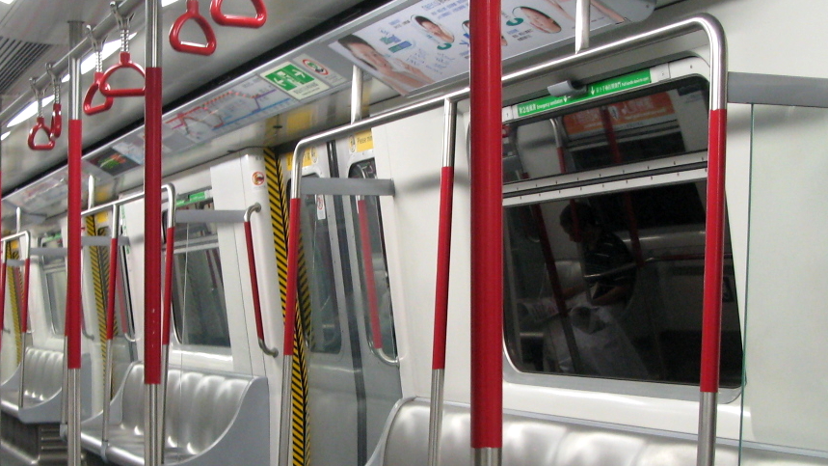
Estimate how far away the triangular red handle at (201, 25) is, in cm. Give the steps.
Endpoints: (193, 0), (193, 54)
Actual size ≈ 15.0 cm
Apparent size = 54 - 0 = 54 px
Focal length ≈ 1200 px
Distance = focal length * actual size / apparent size = 1200 * 15.0 / 54 = 333.3 cm
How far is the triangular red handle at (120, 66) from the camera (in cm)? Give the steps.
Endpoints: (123, 50), (123, 97)
Actual size ≈ 15.6 cm
Apparent size = 97 - 50 = 47 px
Distance = focal length * actual size / apparent size = 1200 * 15.6 / 47 = 398.3 cm
